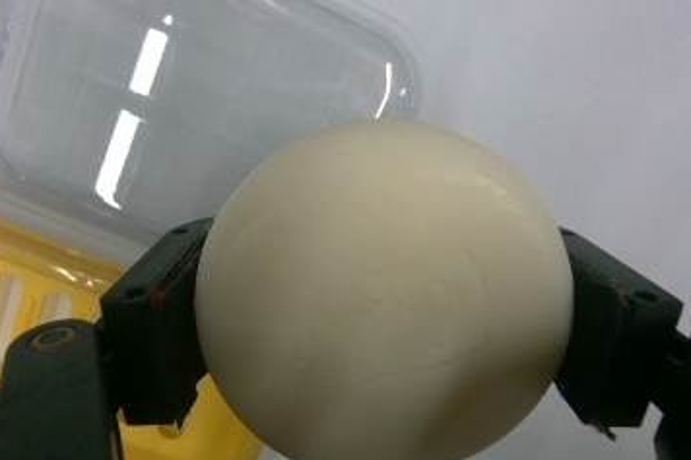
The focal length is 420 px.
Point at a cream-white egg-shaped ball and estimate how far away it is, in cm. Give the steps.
Location: (383, 278)
Opposite edges: (197, 293), (571, 293)
Size in the image = 571 - 197 = 374 px
Physical size ≈ 6.5 cm
Distance = focal length × physical size / size in the image = 420 × 6.5 / 374 = 7.3 cm
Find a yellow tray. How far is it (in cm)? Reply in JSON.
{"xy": [2, 280], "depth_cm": 14.2}
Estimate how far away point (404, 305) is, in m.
0.068
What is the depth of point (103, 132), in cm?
14.1
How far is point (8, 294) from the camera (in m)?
0.144
